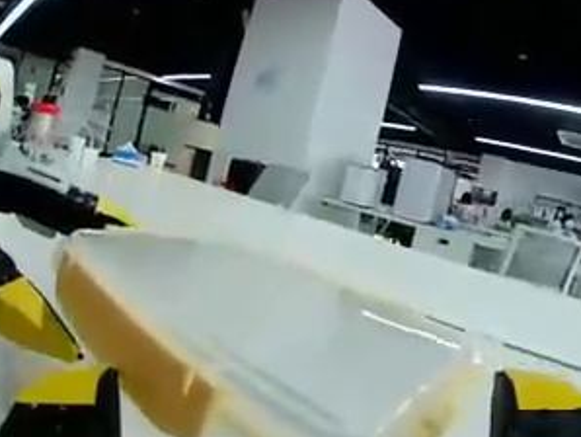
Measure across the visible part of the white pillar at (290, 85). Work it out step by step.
Actual size ≈ 146.8 cm
Edge pixels: (234, 70), (382, 110)
Size in the image = √((382 - 234)² + (110 - 70)²) = 153 px
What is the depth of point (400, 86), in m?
5.080
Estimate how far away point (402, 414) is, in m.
0.112
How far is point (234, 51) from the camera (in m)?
4.090
